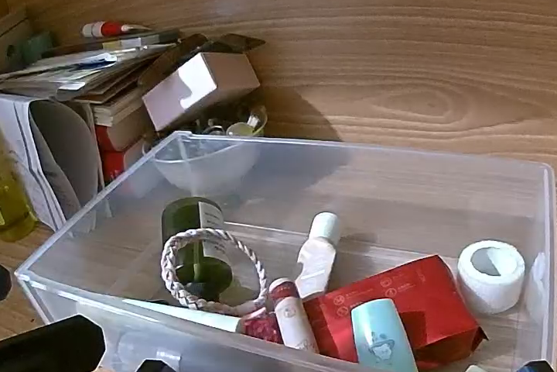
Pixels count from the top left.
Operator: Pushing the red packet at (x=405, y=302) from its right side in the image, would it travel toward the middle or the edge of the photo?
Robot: The middle
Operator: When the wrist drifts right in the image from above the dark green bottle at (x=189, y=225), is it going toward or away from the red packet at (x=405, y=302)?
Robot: Toward
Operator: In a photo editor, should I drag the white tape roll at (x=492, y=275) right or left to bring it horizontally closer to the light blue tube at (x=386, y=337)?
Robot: Left
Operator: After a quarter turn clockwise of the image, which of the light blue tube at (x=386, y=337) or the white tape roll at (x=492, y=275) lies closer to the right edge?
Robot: The white tape roll
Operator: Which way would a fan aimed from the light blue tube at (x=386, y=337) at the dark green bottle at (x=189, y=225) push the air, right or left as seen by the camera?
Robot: Left
